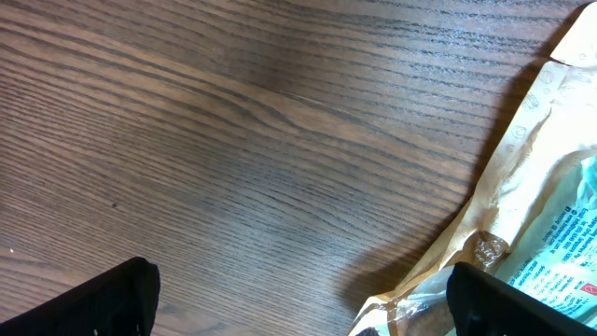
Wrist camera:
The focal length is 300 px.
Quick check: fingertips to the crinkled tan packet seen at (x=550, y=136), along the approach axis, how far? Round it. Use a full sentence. The fingertips would draw even with the crinkled tan packet seen at (x=550, y=136) after a forward move of 2 in.
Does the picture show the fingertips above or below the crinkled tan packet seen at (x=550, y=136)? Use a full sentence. In the picture, the fingertips are below the crinkled tan packet seen at (x=550, y=136).
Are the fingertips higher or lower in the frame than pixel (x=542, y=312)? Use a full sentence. In the frame, the fingertips appear higher than pixel (x=542, y=312).
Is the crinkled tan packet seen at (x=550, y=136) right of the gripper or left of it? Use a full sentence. Measured against the claw, the crinkled tan packet seen at (x=550, y=136) lies right.
